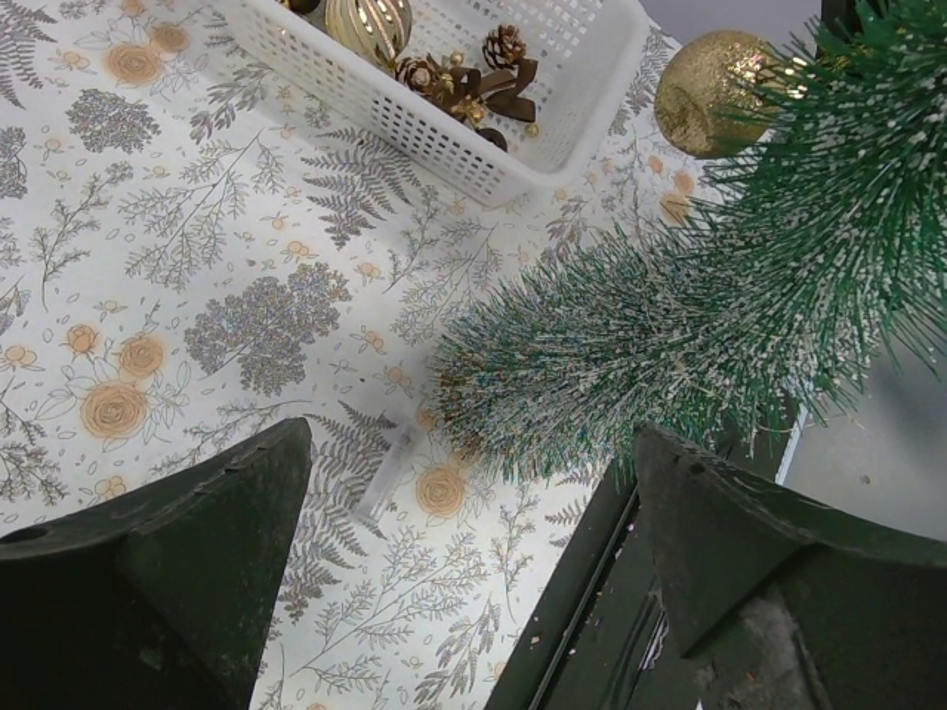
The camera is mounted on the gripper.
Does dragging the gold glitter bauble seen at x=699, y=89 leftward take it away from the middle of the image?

no

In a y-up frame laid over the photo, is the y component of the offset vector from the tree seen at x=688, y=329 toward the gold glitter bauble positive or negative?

positive

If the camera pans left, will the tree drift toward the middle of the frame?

no

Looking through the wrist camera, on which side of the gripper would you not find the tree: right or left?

left

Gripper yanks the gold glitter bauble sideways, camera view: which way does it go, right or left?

left

